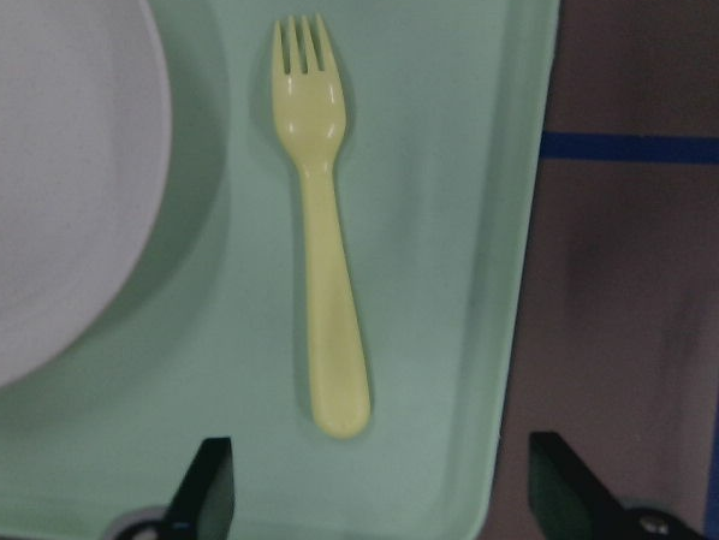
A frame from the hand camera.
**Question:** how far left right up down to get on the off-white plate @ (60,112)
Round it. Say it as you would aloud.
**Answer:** left: twelve centimetres, up: eleven centimetres

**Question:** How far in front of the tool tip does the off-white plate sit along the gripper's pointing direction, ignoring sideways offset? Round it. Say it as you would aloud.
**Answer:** six centimetres

